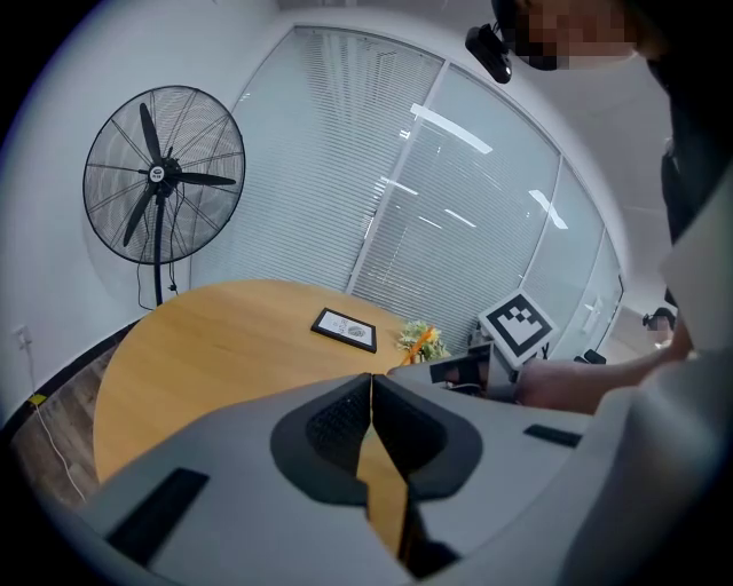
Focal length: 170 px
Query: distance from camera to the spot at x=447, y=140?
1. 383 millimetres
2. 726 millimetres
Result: 2. 726 millimetres
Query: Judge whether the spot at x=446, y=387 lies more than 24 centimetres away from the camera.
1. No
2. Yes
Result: 1. No
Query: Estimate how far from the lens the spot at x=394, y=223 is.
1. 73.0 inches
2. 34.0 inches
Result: 2. 34.0 inches
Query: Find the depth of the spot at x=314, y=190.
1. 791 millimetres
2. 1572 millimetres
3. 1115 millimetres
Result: 1. 791 millimetres
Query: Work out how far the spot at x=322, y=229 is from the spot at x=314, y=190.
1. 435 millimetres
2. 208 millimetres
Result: 2. 208 millimetres
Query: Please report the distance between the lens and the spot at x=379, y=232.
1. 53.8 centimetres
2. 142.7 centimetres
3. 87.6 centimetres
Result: 3. 87.6 centimetres
